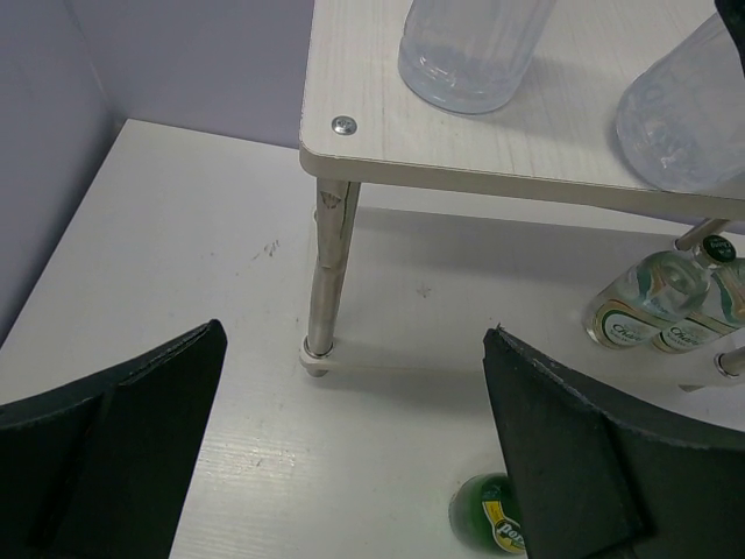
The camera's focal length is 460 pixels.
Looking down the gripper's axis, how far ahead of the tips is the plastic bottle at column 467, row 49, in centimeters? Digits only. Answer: 13
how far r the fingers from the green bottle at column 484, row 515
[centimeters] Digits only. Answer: 30
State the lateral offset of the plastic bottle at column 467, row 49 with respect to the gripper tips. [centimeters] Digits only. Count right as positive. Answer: 5
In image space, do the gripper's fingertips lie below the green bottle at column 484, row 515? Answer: no
